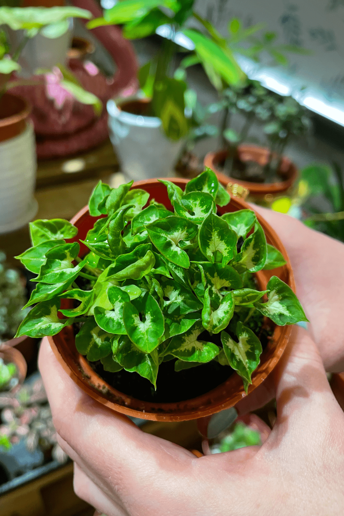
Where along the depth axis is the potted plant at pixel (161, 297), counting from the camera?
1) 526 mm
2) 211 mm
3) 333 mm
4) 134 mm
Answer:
2) 211 mm
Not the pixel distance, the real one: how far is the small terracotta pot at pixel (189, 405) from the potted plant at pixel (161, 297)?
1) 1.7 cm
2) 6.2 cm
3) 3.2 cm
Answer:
2) 6.2 cm
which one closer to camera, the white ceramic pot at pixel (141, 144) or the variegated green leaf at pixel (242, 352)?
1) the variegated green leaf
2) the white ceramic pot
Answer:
1) the variegated green leaf
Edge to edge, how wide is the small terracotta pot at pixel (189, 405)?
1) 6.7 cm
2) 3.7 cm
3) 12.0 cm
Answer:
3) 12.0 cm
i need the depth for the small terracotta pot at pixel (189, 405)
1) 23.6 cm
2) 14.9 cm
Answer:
1) 23.6 cm
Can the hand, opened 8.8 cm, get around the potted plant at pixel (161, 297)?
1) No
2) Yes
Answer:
1) No
